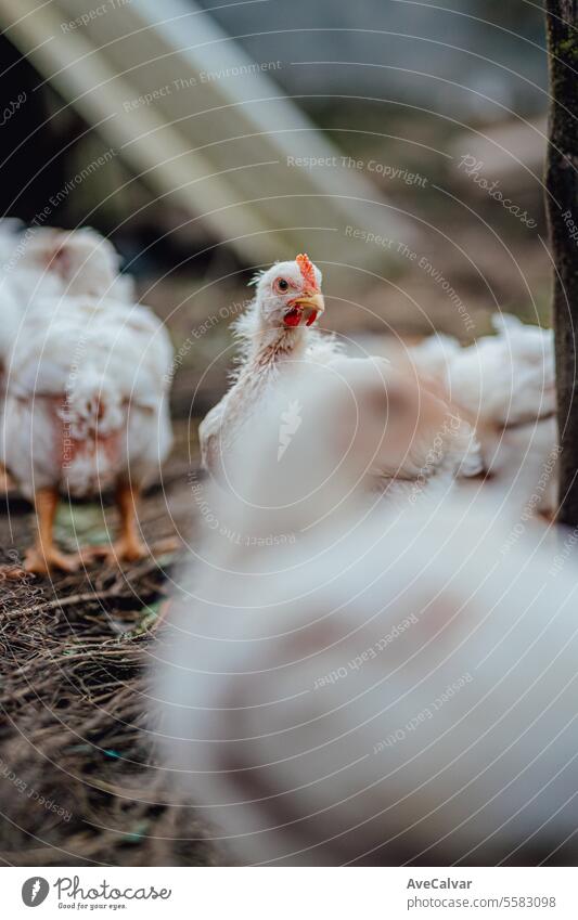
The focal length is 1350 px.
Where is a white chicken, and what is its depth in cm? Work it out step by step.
Pixel: (298, 359)
Endpoints: (238, 333), (474, 474)
Size in pixels = sqrt((474 - 238)**2 + (474 - 333)**2) = 275 px
True size ~ 25.0 cm
Distance = focal length * true size / size in pixels = 1350 * 25.0 / 275 = 122.7 cm
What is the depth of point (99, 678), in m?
1.255
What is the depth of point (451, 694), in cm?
111.3
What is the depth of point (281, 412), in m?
1.220
